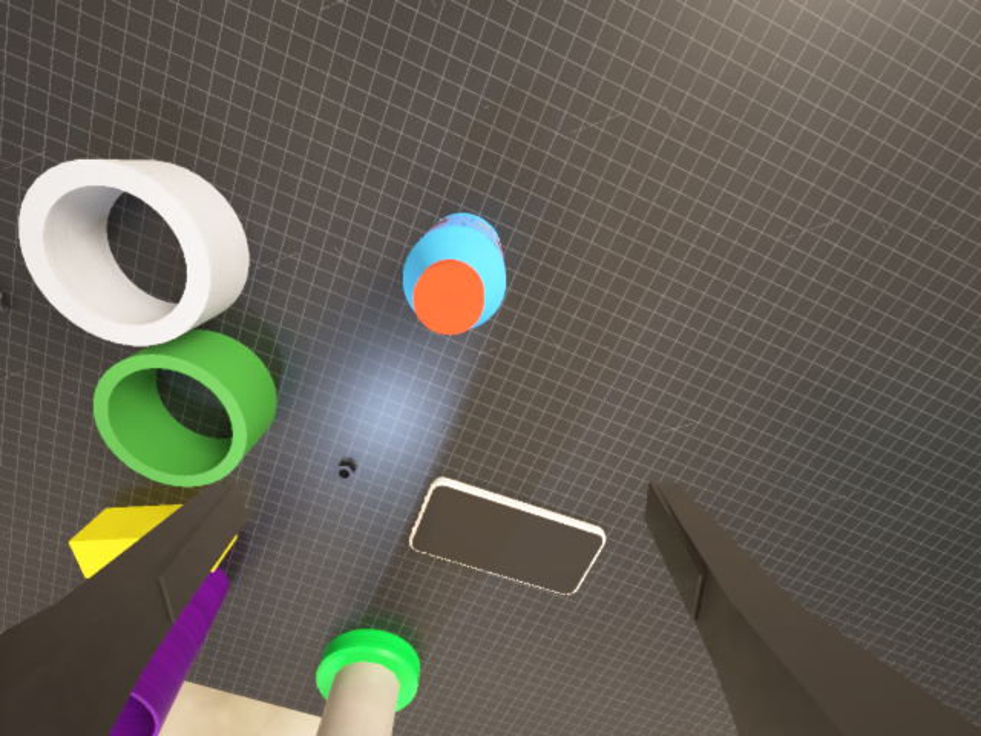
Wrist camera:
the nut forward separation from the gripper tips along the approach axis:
222 mm
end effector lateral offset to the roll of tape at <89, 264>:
Left 229 mm
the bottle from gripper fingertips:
106 mm
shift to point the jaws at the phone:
Right 25 mm, then down 189 mm
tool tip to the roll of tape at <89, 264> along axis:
200 mm
